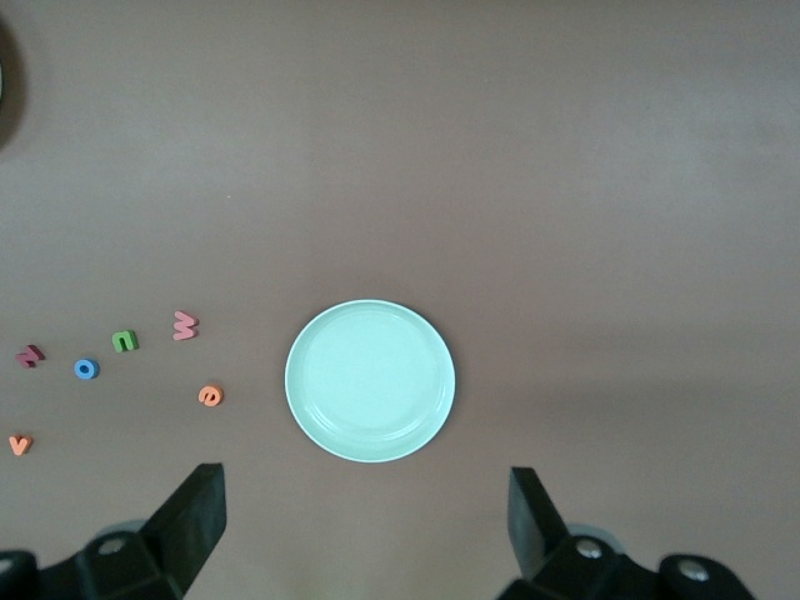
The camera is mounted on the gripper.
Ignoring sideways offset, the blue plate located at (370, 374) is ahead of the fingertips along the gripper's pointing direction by 41.2 cm.
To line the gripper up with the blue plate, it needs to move 2.4 cm left.
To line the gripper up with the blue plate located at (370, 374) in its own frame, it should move 2.4 cm left and 7.5 cm down.
